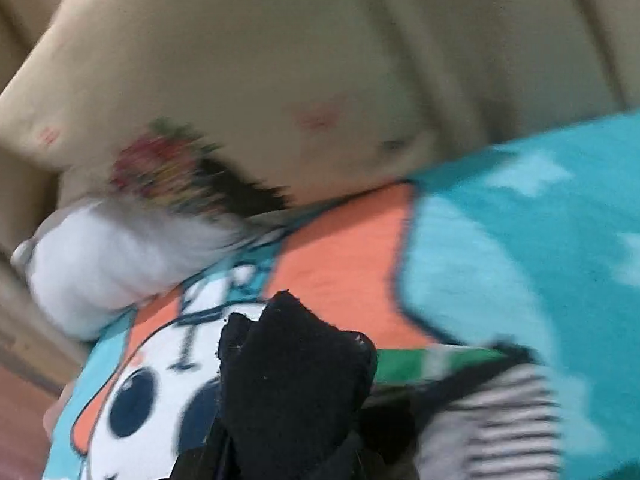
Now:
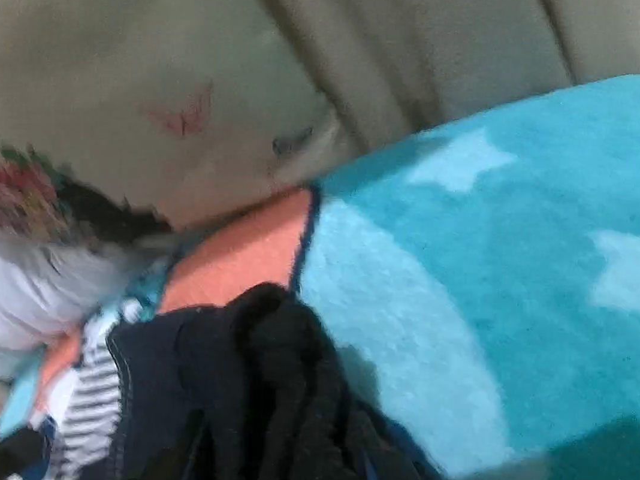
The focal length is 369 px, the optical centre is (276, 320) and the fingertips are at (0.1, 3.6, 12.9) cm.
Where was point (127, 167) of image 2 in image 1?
[269, 149]
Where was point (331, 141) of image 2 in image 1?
[428, 146]
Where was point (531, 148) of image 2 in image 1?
[578, 166]
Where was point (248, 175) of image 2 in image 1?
[362, 168]
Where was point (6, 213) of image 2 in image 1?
[136, 179]
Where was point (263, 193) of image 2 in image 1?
[371, 183]
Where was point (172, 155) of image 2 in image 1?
[304, 145]
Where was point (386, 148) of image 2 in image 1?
[470, 155]
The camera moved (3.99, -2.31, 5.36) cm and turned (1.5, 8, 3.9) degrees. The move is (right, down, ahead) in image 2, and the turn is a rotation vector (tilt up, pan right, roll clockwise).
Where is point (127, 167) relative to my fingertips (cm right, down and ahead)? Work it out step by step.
Same point in image 1: (269, 149)
Lens distortion: too large to triangulate
Depth by eye: about 19.2 cm
Right of the camera: about -8.8 cm
Down from the camera: about -9.0 cm
Offset = (right, down, depth) - fingertips = (-8.8, -9.0, 19.2) - (0.1, 3.6, 12.9) = (-8.9, -12.6, 6.3) cm
If I closed now, would that point be between the fingertips? no
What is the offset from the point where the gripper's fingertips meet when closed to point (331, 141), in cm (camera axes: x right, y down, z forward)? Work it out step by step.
Same point in image 1: (428, 146)
Lens distortion: too large to triangulate
Depth by eye: about 22.9 cm
Right of the camera: about 3.8 cm
Down from the camera: about -12.2 cm
Offset = (right, down, depth) - fingertips = (3.8, -12.2, 22.9) - (0.1, 3.6, 12.9) = (3.7, -15.8, 10.0) cm
If I closed now, would that point be between the fingertips? no
